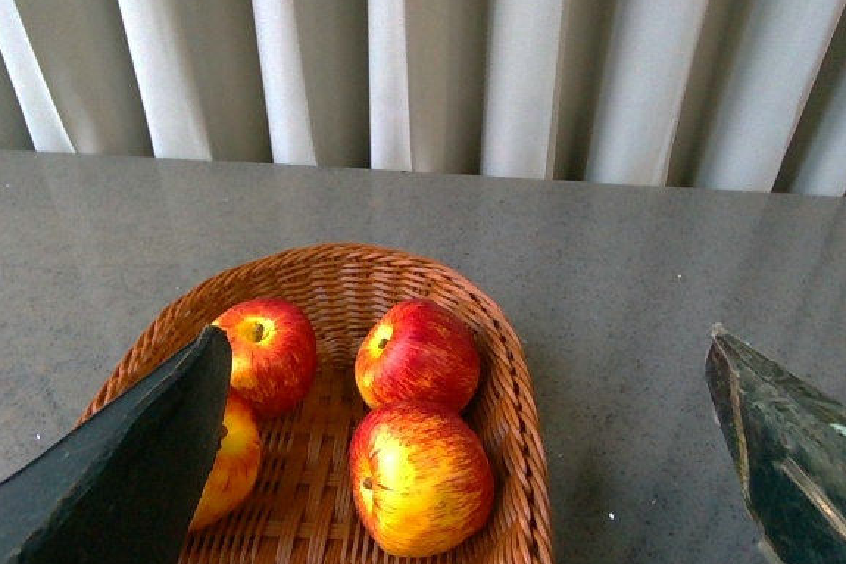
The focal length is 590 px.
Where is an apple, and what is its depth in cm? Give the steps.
Position in the image: (418, 463)
Edge pixels: (354, 495), (485, 457)
Apparent size = √((485 - 354)² + (495 - 457)²) = 136 px
Actual size ≈ 6.6 cm
Depth = focal length × actual size / apparent size = 590 × 6.6 / 136 = 28.6 cm
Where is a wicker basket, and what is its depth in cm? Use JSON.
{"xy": [297, 522], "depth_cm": 31.2}
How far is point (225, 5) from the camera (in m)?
0.64
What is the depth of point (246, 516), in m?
0.31
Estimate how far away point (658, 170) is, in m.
0.67
